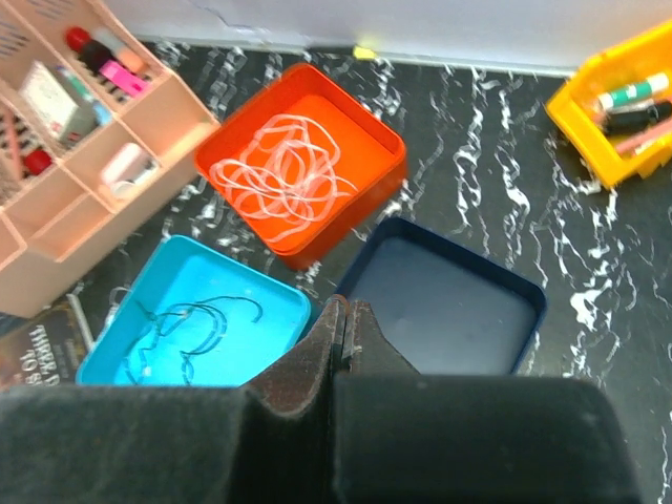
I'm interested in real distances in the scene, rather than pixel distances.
the spot at (315, 137) distance from the spot at (487, 185) - 219 millimetres.
the spot at (227, 268) distance from the spot at (144, 196) - 134 millimetres.
the spot at (382, 44) distance from the spot at (133, 376) - 511 millimetres.
distance from camera to the spot at (133, 376) - 515 millimetres.
